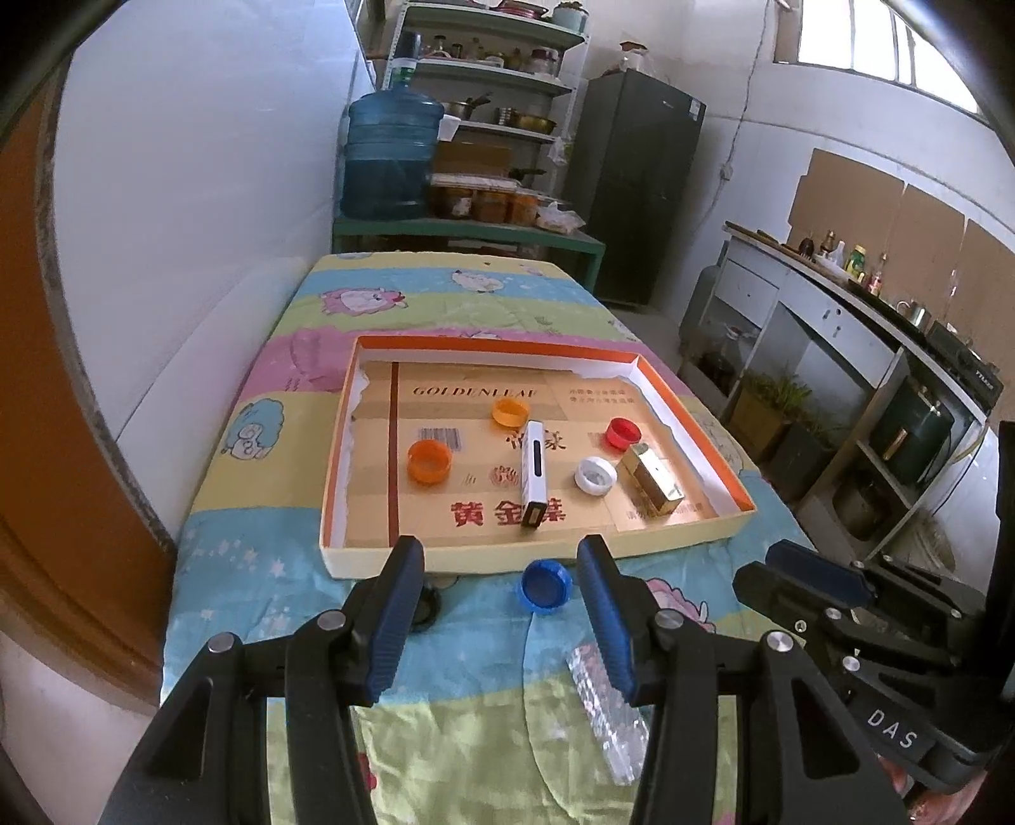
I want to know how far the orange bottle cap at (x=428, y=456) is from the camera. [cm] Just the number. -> 26.6
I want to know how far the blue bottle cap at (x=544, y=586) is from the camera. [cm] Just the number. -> 21.2
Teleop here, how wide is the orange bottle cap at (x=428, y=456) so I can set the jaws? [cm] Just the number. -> 3.0
